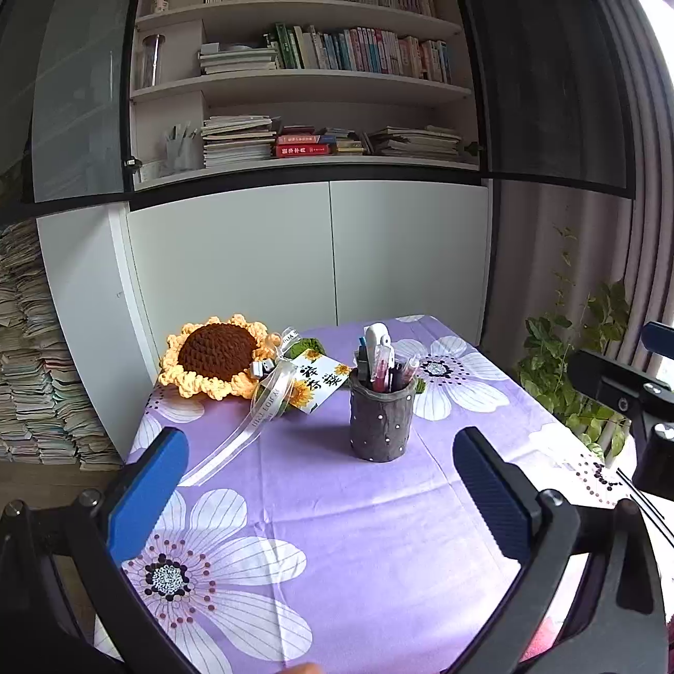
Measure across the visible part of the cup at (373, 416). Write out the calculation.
Physical size ≈ 6.4 cm
Opposite edges: (351, 413), (411, 422)
Size in the image = √((411 − 351)² + (422 − 413)²) = 61 px
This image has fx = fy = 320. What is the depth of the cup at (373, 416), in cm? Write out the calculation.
Depth = focal length × physical size ÷ size in the image = 320 × 6.4 ÷ 61 = 33.6 cm
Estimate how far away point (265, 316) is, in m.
0.828
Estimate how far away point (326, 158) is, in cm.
70.4
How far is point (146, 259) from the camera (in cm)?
68.5
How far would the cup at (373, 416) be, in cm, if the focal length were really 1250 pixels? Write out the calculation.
Depth = focal length × physical size ÷ size in the image = 1250 × 6.4 ÷ 61 = 131.1 cm
